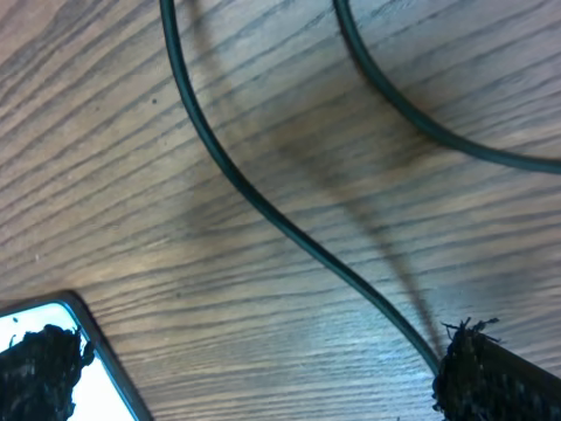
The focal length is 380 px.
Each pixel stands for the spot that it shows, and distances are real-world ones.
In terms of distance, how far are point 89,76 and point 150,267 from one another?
85 millimetres

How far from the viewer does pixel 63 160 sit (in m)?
0.16

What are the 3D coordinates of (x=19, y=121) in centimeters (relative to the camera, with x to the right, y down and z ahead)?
(-11.4, -3.9, 15.9)

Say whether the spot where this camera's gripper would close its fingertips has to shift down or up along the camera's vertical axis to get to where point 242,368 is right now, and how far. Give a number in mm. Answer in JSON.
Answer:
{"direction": "down", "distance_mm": 43}

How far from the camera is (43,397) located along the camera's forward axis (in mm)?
80

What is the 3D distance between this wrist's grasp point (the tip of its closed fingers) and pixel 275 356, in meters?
0.09

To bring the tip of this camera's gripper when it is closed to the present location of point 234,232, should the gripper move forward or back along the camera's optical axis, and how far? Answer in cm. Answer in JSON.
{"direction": "forward", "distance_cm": 6.5}

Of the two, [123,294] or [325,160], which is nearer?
[325,160]

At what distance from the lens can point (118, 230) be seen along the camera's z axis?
6.68 inches

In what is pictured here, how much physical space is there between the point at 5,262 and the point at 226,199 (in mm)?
128

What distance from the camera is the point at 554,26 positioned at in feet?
0.39

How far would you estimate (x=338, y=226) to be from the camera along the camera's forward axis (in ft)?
0.49

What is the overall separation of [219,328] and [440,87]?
0.448 feet

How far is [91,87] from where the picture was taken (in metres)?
0.15

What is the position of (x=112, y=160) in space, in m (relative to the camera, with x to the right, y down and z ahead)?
(-0.071, -0.021, 0.158)

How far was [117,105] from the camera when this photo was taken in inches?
5.88

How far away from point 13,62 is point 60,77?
0.072 ft

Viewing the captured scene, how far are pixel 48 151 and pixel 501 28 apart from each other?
17.9 cm

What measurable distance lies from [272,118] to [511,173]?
0.09 m

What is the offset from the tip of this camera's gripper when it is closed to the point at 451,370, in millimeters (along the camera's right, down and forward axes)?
(47, 5, 1)

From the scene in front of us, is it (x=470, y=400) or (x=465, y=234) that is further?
(x=465, y=234)

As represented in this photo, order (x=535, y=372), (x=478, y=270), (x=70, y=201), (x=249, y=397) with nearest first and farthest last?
(x=535, y=372)
(x=478, y=270)
(x=70, y=201)
(x=249, y=397)

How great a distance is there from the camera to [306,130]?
0.460 ft

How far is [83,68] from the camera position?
146mm

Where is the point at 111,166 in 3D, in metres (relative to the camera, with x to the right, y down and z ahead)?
(-0.072, -0.019, 0.159)

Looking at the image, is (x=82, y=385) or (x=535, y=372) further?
(x=82, y=385)

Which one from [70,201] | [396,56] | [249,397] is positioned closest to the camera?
[396,56]
